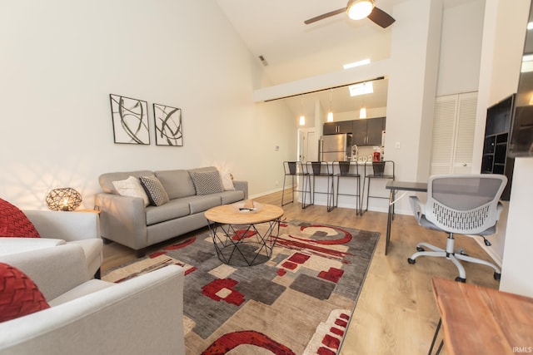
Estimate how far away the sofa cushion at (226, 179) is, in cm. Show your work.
Edges: (224, 169), (229, 190)
Actual size: about 38.3 cm
Size in pixels = sqrt((229 - 224)^2 + (190 - 169)^2) = 22 px
Focal length: about 210 px
Distance = focal length * actual size / size in pixels = 210 * 38.3 / 22 = 365.6 cm
